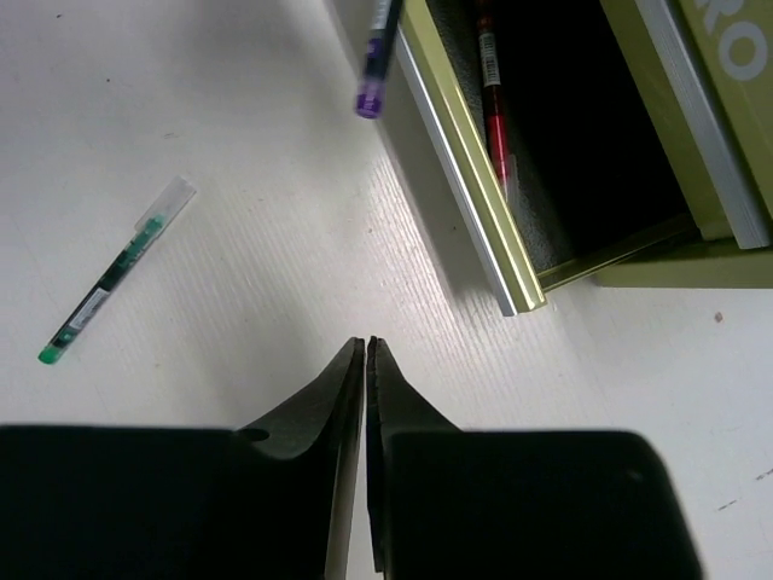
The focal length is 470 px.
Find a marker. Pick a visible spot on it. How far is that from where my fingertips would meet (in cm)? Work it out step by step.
Where the fingertips would meet: at (366, 350), depth ≈ 14.9 cm
Marker: at (178, 192), depth ≈ 29.3 cm
Ahead = object depth - fingertip depth = 29.3 - 14.9 = 14.4 cm
Right of the fingertips ≈ -12.4 cm
Down from the fingertips ≈ -8.2 cm
Total distance = sqrt(ahead^2 + right^2 + down^2) = sqrt(14.4^2 + (-12.4)^2 + (-8.2)^2) = 20.7 cm
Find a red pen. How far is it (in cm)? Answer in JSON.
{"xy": [489, 65], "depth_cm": 27.0}
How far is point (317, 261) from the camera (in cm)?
30.0
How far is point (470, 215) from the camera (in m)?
0.231
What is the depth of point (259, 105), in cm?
29.6
